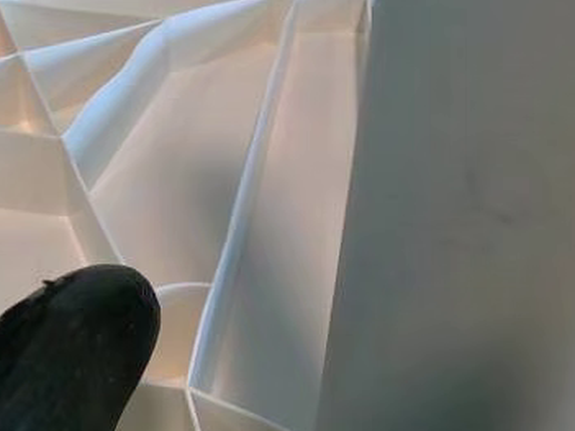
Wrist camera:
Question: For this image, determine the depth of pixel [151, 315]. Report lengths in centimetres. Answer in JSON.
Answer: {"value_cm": 9.7}

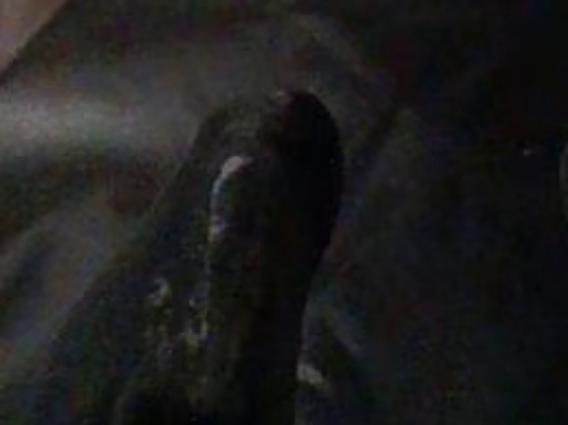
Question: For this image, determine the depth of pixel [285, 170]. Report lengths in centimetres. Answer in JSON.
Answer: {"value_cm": 7.9}

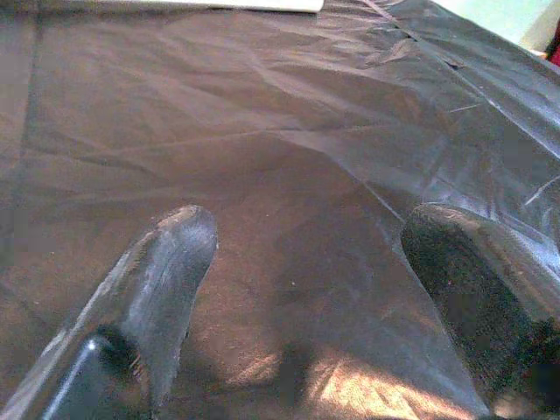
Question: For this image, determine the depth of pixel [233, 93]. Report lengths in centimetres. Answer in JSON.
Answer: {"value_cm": 26.8}

